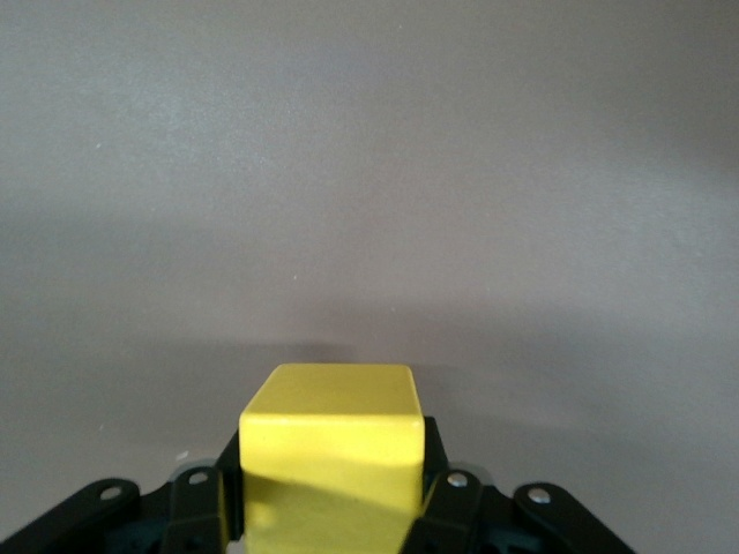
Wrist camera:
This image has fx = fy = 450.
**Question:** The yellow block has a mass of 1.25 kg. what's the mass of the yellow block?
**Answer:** 1.25 kg

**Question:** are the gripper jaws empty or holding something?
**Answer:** holding something

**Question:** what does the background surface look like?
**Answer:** It's a plain, smooth grey surface with a slight sheen and a few small specks.

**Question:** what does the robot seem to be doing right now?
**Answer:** gripping a yellow block

**Question:** Tell me the distance from the camera to the spot at pixel (187, 143). Report lengths in centimetres. Roughly is fine.
**Answer:** That's 19 cm.

**Question:** The block near (329, 446) further away than the spot at pixel (196, 338)?
**Answer:** Nope

